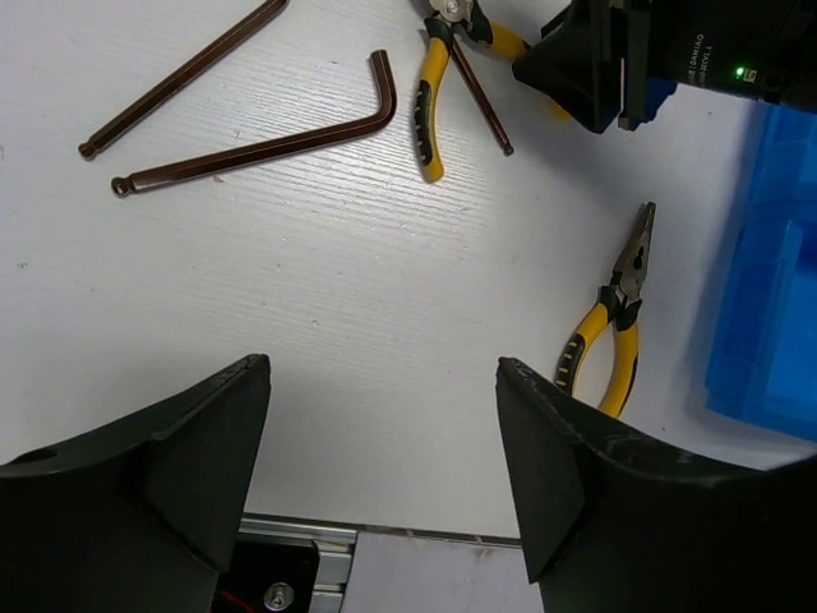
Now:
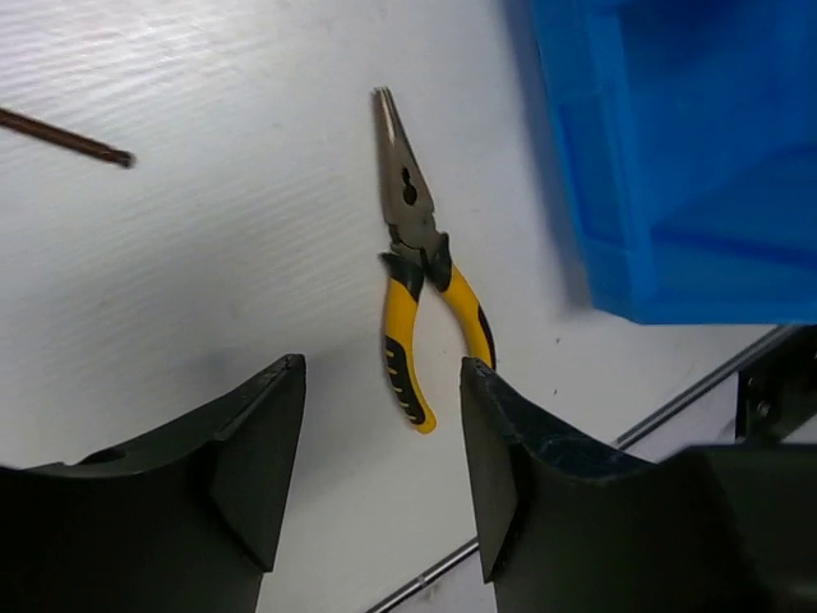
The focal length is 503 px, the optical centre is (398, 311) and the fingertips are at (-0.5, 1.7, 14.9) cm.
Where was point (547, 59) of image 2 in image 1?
[749, 238]
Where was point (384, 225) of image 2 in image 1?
[611, 273]
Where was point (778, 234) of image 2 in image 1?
out of view
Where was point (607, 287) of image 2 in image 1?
[723, 394]
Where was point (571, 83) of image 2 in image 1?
[759, 253]
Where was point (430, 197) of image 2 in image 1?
[646, 274]
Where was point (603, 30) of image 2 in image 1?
[792, 233]
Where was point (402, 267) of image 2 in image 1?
[611, 298]
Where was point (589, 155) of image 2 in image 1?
[751, 299]
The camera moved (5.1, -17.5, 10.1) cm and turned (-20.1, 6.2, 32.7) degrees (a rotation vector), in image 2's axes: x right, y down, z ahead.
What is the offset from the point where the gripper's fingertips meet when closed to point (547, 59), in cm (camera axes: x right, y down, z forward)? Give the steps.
Match in image 1: (749, 238)
Lens distortion: small
Corrected for the turn = (749, 238) rotated by (20.1, -6.2, -32.7) degrees = (576, -137)
Shift in y = -137 - 59 = -196 px
Pixels from centre = -137 - 311 = -448 px
Depth = (focal length × move down - pixels from centre × move ahead) / shift = (503 × (-17.5) - (-448) × 10.1) / (-196) = (-8802.5 - (-4524.8)) / (-196) = -4277.7 / (-196) = 21.8 cm
Right of the camera = (x - centre x) × depth / focal length = (547 - 398) × 21.8 / 503 = 6.5 cm
Down from the camera = (y - centre y) × depth / focal length = (59 - 311) × 21.8 / 503 = -10.9 cm
From the fingertips = (right, down, depth) - fingertips = (6.5, -10.9, 21.8) - (-0.5, 1.7, 14.9) = (7.0, -12.6, 6.9) cm
Is that point where the fingertips would close? no
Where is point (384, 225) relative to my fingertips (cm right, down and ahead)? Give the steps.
Match in image 1: (611, 273)
Lens distortion: small
Corrected for the turn = (611, 273) rotated by (20.1, -6.2, -32.7) degrees = (464, -13)
Shift in y = -13 - 225 = -238 px
Pixels from centre = -13 - 311 = -324 px
Depth = (focal length × move down - pixels from centre × move ahead) / shift = (503 × (-17.5) - (-324) × 10.1) / (-238) = (-8802.5 - (-3272.4)) / (-238) = -5530.1 / (-238) = 23.2 cm
Right of the camera = (x - centre x) × depth / focal length = (384 - 398) × 23.2 / 503 = -0.6 cm
Down from the camera = (y - centre y) × depth / focal length = (225 - 311) × 23.2 / 503 = -4.0 cm
From the fingertips = (right, down, depth) - fingertips = (-0.6, -4.0, 23.2) - (-0.5, 1.7, 14.9) = (-0.1, -5.7, 8.3) cm
Is that point where the fingertips would close? no
